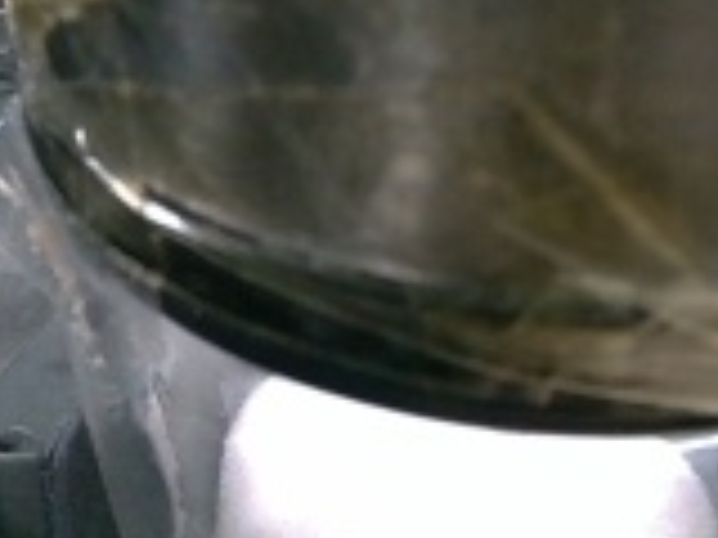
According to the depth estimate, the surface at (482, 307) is 52 mm from the camera.
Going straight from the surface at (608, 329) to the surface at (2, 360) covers 1457 mm.
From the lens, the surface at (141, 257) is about 57 mm away.
